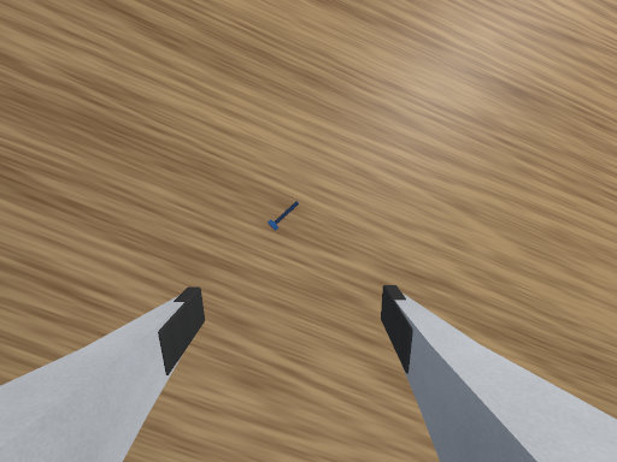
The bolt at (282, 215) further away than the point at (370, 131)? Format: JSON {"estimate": false}
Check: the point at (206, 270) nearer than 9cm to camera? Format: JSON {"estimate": false}
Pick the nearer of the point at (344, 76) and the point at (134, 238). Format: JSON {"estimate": "point at (134, 238)"}
